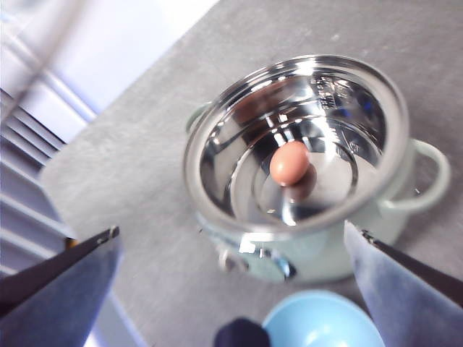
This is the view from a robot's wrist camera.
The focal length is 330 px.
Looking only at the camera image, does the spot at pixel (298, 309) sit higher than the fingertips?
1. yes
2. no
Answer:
2
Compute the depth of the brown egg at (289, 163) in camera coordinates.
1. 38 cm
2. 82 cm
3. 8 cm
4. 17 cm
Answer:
1
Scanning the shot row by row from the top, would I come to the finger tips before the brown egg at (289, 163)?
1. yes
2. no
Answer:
2
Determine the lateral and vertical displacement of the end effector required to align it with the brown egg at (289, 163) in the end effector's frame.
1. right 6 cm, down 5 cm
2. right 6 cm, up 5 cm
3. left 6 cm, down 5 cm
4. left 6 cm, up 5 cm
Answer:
1
